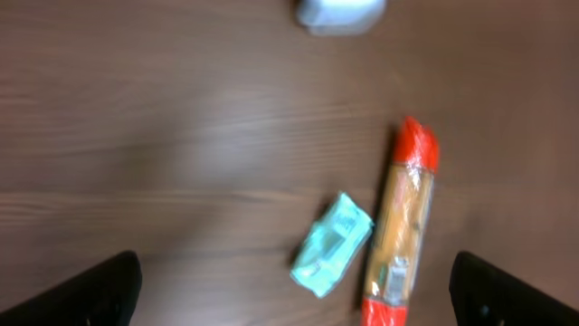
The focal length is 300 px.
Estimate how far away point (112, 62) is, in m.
0.308
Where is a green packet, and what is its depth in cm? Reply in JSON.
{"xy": [336, 238], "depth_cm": 36.1}
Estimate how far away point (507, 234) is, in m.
0.512
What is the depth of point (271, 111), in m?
0.367
